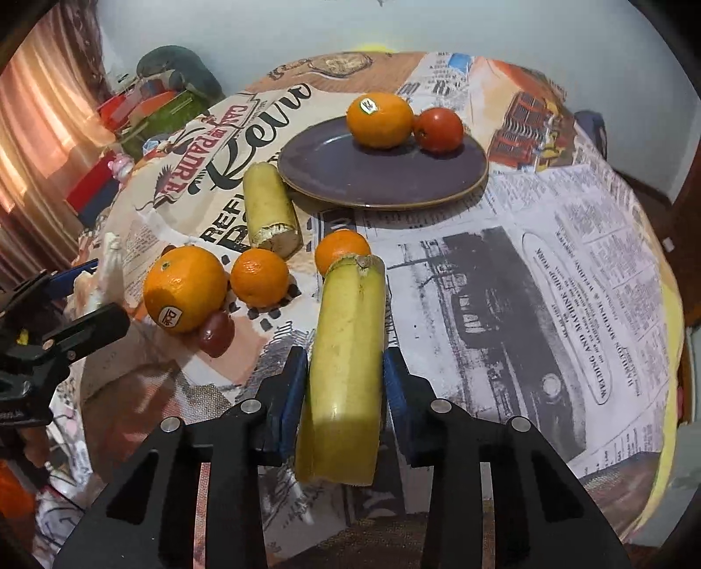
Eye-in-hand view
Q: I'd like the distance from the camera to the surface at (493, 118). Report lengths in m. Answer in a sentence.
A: Along the camera's viewing axis, the surface at (493, 118) is 0.250 m out.
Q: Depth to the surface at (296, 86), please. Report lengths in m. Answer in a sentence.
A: The z-distance from the camera to the surface at (296, 86) is 0.362 m.
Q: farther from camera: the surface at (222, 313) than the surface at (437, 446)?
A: Yep
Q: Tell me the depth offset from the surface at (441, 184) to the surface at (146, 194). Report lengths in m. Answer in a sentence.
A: The extra depth of the surface at (146, 194) over the surface at (441, 184) is 0.105 m.
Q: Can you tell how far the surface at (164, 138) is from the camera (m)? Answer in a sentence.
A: Measured from the camera, the surface at (164, 138) is 0.550 m away.
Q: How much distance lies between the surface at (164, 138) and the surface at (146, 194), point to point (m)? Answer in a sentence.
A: The surface at (146, 194) lies at a distance from the surface at (164, 138) of about 0.436 m.
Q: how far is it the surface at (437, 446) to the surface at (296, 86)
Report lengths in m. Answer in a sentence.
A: The distance from the surface at (437, 446) to the surface at (296, 86) is 0.503 m.
